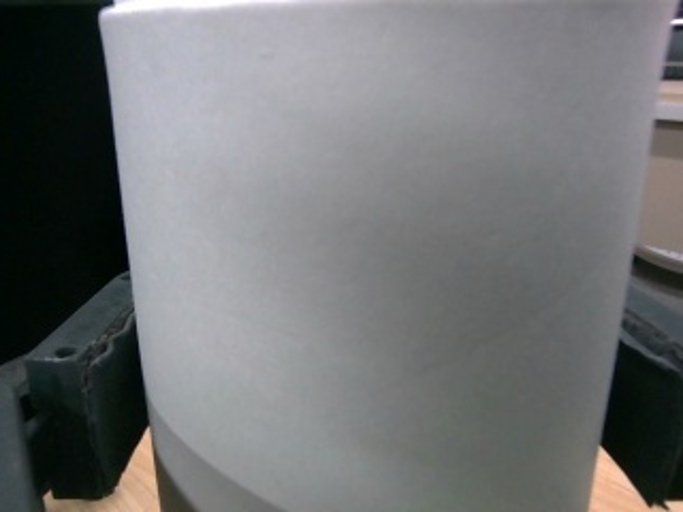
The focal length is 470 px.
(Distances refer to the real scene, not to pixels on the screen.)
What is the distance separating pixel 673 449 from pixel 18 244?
53.85 inches

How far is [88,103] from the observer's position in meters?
1.128

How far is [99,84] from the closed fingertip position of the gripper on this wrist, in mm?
1264

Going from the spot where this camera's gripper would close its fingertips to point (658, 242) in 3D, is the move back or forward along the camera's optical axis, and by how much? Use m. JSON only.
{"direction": "forward", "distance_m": 1.220}

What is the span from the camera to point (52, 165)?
1118mm

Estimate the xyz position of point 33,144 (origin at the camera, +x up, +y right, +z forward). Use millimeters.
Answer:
(268, -737, 1067)

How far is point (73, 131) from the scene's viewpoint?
1.124 m

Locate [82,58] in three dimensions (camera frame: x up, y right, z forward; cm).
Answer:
(47.6, -62.4, 108.0)

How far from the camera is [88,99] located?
112.6 cm

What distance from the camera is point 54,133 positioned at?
1093 millimetres

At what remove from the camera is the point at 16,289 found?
1.163 meters

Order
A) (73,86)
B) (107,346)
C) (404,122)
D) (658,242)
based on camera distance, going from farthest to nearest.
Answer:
(658,242)
(73,86)
(107,346)
(404,122)

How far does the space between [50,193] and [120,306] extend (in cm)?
128.5

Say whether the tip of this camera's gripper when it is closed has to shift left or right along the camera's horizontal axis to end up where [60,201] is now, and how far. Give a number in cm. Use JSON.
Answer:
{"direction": "left", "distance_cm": 73.3}

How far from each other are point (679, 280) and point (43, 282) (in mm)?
2109

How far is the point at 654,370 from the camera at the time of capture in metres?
0.071

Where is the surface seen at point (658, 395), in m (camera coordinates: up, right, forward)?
(-0.021, 0.047, 0.071)

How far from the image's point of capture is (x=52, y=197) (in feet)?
3.754

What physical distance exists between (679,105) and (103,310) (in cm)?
143.3

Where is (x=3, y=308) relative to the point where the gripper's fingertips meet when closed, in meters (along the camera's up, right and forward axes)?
(-0.129, -0.881, 1.041)

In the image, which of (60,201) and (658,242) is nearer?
(60,201)

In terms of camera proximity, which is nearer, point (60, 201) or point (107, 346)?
point (107, 346)

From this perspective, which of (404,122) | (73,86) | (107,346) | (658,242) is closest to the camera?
(404,122)

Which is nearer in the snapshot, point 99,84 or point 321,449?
point 321,449

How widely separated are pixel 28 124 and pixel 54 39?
0.669ft

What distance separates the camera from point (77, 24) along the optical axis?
104.6 cm
